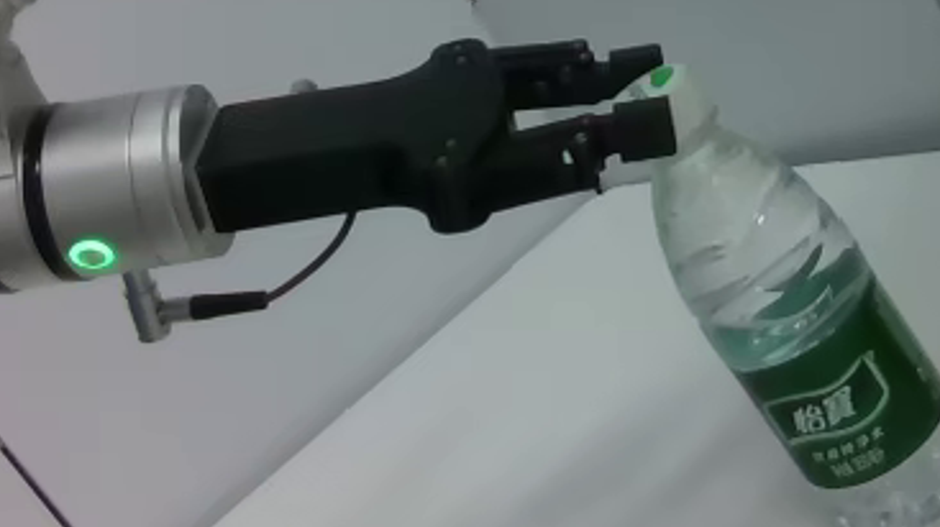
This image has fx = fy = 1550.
Q1. Can you tell how far the bottle is from the camera in cm? Round it.
A1. 51 centimeters

Q2. How wide should I open the fingers to get around the bottle in cm? Round it.
A2. 6 centimeters

Q3. In the real world, how long is the bottle in cm? Round it.
A3. 18 centimeters

